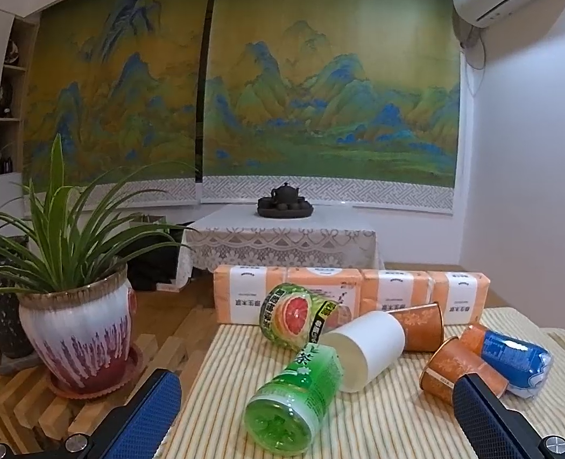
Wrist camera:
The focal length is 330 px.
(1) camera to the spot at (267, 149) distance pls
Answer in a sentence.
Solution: The spot at (267, 149) is at a depth of 182.7 cm.
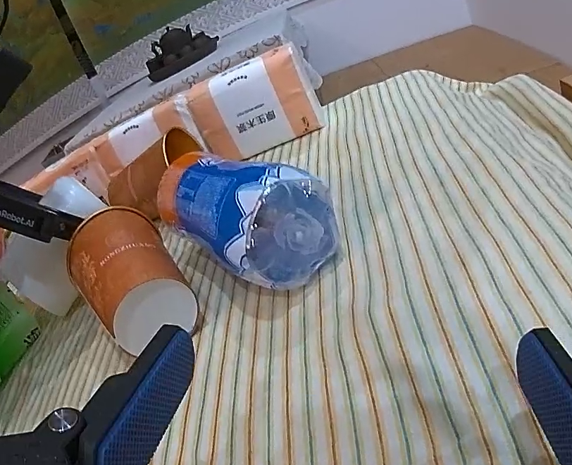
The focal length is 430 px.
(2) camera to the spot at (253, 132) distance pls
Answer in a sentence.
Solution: The spot at (253, 132) is at a depth of 40.7 cm.
